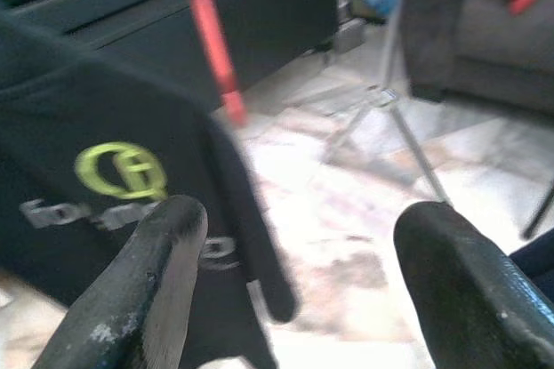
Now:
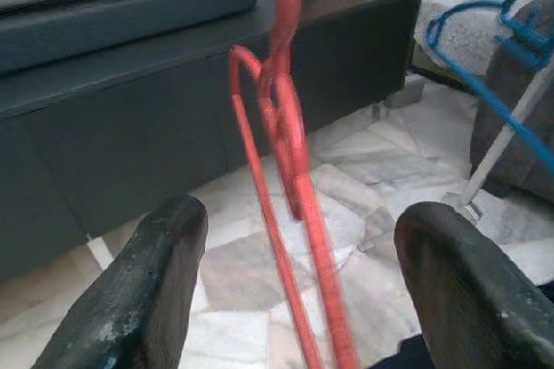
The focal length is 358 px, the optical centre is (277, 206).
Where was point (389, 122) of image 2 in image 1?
[339, 65]
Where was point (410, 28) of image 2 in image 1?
out of view
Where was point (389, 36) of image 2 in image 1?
out of view
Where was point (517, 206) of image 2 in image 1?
[452, 107]
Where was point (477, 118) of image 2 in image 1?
[403, 40]
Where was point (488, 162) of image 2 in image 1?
[387, 49]
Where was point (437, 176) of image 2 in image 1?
hidden
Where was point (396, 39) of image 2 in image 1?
out of view
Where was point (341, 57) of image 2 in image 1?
[276, 7]
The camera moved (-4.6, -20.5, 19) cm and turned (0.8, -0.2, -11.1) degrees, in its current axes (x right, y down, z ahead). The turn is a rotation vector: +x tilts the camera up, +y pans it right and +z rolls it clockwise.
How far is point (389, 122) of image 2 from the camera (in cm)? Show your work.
Match in image 1: (339, 65)
Lens distortion: small
Without the rotation = (339, 65) rotated by (-0.8, 0.2, 11.1) degrees = (365, 85)
Parallax in y = 85 - 122 = -37 px
Pixels from centre = 85 - 206 = -121 px
Depth = (focal length · move down - pixels from centre · move ahead) / parallax = (358 · (-20.5) - (-121) · 19) / (-37) = (-7339 - (-2299)) / (-37) = -5040 / (-37) = 136.2 cm
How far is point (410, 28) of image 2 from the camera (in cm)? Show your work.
Match in image 1: out of view, so can't triangulate
Depth ≈ 101.7 cm
